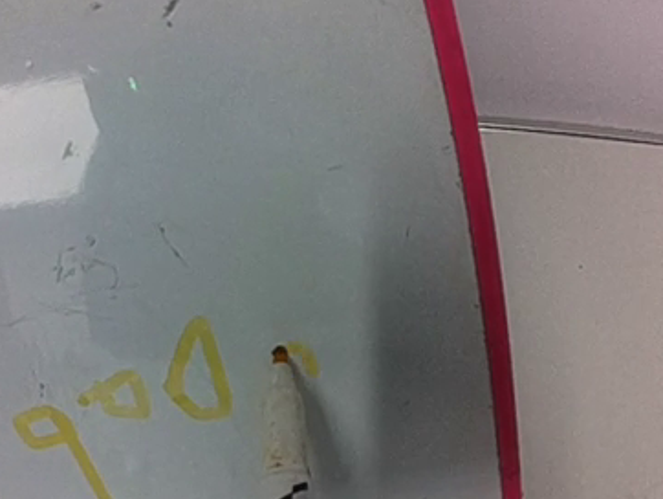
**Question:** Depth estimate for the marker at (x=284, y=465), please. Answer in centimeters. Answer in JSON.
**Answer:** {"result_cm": 10.4}

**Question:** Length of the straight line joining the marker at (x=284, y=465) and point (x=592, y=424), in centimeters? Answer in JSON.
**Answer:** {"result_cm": 25.6}

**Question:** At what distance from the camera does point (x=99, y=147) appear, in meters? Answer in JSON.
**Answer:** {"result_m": 0.116}

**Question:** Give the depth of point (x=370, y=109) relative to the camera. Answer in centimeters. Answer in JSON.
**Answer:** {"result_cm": 12.4}

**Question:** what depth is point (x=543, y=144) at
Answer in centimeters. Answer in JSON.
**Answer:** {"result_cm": 44.6}

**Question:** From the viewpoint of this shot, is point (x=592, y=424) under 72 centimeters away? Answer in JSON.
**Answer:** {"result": true}

